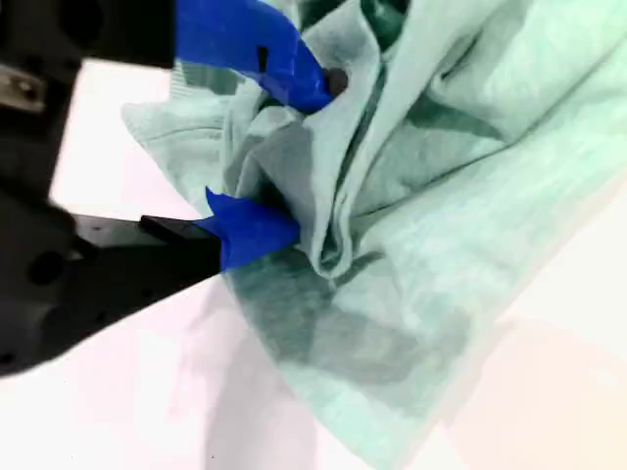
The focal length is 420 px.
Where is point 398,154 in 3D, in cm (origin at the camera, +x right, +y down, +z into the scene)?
(1.9, -2.5, 13.0)

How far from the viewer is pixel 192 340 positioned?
0.20 m

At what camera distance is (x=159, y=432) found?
0.21 m

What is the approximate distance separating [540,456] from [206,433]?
0.463 ft

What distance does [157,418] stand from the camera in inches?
8.48

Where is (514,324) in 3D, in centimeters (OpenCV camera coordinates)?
(4.9, 3.0, 11.7)

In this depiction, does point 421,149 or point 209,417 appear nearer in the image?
point 421,149

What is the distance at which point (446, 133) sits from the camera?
12.5cm

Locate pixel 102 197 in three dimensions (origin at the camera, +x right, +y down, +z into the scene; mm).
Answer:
(-145, -20, 268)

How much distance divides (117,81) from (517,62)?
246mm

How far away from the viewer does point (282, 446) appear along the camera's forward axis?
16.6 cm

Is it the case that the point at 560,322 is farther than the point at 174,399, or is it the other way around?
the point at 174,399

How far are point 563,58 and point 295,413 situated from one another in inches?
6.10

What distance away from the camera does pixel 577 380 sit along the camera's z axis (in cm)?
11.2

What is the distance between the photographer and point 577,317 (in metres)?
0.11

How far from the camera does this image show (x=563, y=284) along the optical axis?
11.4 centimetres

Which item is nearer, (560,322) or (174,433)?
(560,322)

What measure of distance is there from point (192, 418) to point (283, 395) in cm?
6.2

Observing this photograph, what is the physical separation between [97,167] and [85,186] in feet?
0.06

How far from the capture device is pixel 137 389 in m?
0.23

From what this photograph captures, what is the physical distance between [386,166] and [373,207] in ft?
0.05
